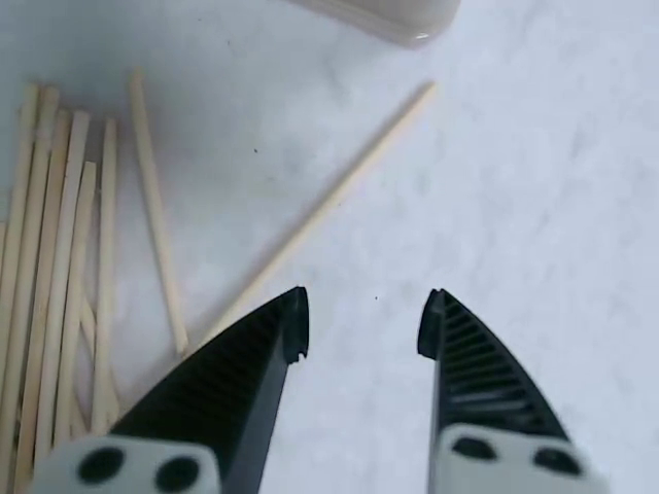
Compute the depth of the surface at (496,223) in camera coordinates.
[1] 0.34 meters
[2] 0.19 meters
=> [2] 0.19 meters
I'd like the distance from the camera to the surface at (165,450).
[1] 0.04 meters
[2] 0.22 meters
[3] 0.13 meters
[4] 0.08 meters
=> [4] 0.08 meters
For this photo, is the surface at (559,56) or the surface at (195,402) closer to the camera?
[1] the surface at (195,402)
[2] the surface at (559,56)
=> [1] the surface at (195,402)
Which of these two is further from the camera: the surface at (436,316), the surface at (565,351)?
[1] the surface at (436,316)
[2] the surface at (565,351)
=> [2] the surface at (565,351)
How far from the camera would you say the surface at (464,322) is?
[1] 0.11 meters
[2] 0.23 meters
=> [1] 0.11 meters
